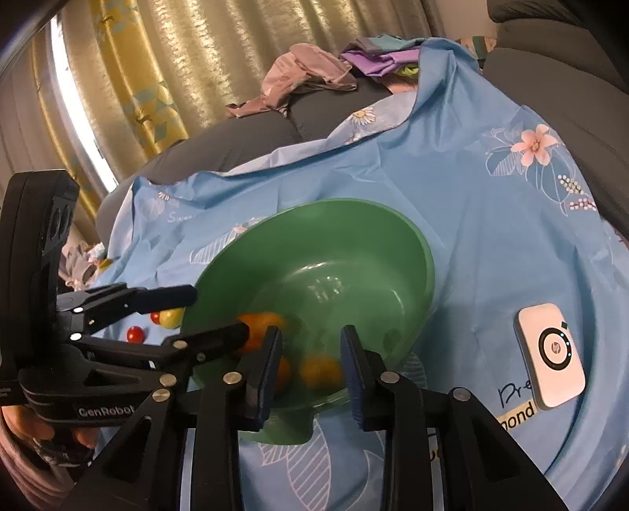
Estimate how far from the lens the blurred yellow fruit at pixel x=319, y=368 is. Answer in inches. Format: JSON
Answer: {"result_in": 7.0}
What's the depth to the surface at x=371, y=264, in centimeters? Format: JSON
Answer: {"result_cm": 23.9}
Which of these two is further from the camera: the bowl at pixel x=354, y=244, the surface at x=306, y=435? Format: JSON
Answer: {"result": "bowl at pixel x=354, y=244"}
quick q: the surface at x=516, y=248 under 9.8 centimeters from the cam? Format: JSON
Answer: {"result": false}
